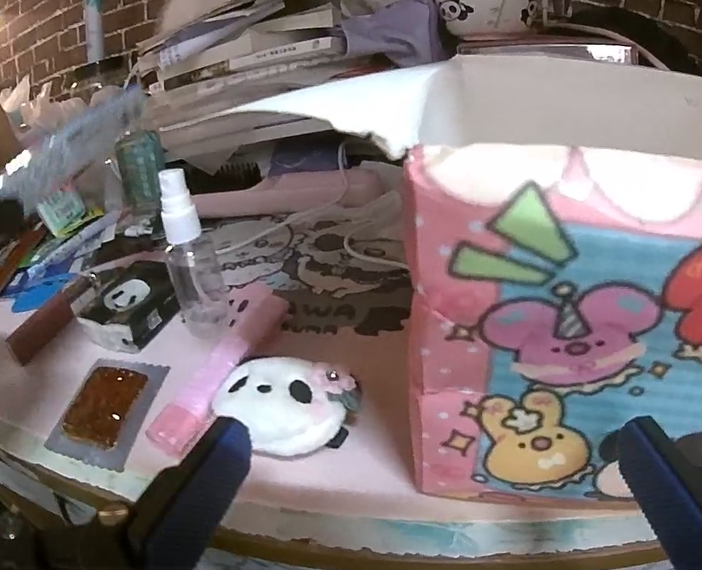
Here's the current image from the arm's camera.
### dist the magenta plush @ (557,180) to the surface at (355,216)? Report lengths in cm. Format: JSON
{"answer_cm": null}

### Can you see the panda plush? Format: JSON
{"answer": true}

